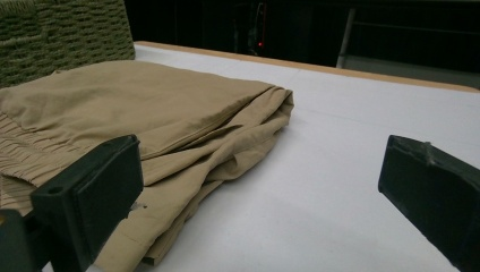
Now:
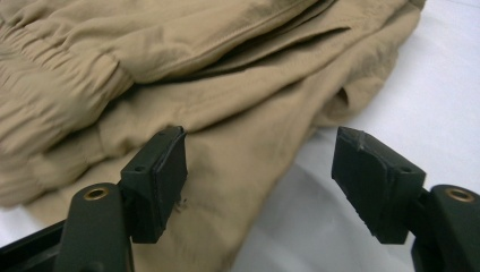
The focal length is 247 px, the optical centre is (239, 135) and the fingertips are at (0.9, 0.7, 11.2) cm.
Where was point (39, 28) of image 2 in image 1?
[48, 134]
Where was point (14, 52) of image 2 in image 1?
[27, 144]
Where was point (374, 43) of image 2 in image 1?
[250, 132]
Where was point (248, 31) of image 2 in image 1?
[188, 137]
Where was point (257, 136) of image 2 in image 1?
[183, 182]
